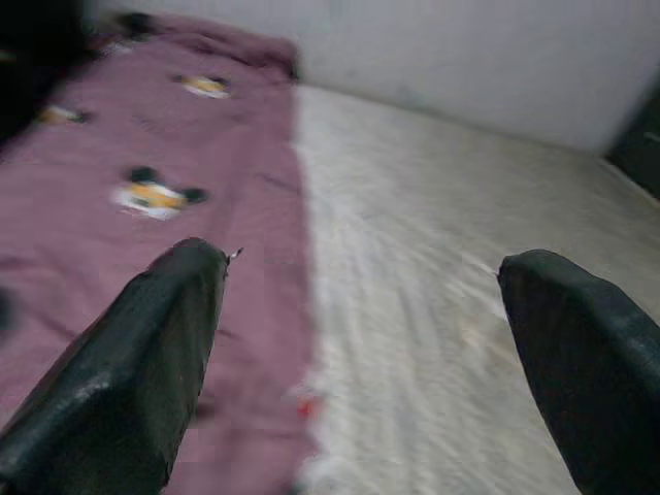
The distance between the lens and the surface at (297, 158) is 885 mm.
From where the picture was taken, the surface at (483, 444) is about 514 mm away.
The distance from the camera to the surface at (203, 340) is 88 mm.
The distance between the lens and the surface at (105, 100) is 882 mm.
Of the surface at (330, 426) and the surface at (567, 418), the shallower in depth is the surface at (567, 418).
